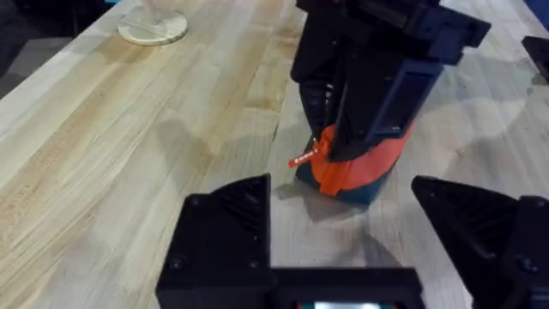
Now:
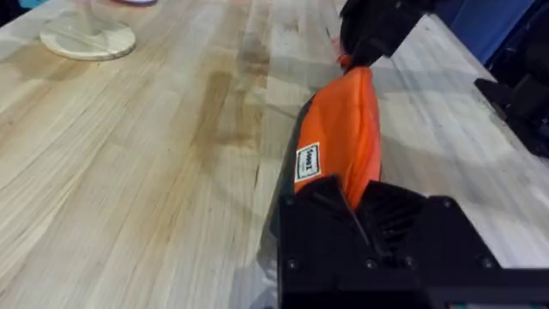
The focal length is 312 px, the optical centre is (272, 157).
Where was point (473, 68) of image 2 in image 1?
[527, 26]
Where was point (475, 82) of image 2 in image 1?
[523, 41]
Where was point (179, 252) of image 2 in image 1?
[211, 182]
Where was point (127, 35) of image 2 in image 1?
[181, 22]
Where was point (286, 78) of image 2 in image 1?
hidden
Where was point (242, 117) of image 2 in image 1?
[269, 85]
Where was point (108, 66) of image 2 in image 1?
[166, 49]
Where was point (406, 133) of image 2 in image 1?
hidden
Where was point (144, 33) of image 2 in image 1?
[195, 18]
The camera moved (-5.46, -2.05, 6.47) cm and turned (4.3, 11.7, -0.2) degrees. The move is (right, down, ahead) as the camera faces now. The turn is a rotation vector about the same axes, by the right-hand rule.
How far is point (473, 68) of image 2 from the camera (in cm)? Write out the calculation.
Same point in image 1: (527, 26)
Lens distortion: small
Corrected for the turn = (527, 26) rotated by (-4.3, -11.7, 0.2) degrees = (430, 68)
Parallax in x = 430 - 473 = -43 px
Pixels from centre = 430 - 272 = 158 px
Depth = (focal length · move right - pixels from centre · move ahead) / parallax = (312 · (-5.46) - 158 · 6.47) / (-43) = (-1703.52 - 1022.26) / (-43) = -2725.78 / (-43) = 63.4 cm
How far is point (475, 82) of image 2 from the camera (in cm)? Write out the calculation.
Same point in image 1: (523, 41)
Lens distortion: small
Corrected for the turn = (523, 41) rotated by (-4.3, -11.7, 0.2) degrees = (428, 80)
Parallax in x = 428 - 475 = -47 px
Pixels from centre = 428 - 272 = 156 px
Depth = (focal length · move right - pixels from centre · move ahead) / parallax = (312 · (-5.46) - 156 · 6.47) / (-47) = (-1703.52 - 1009.32) / (-47) = -2712.84 / (-47) = 57.7 cm
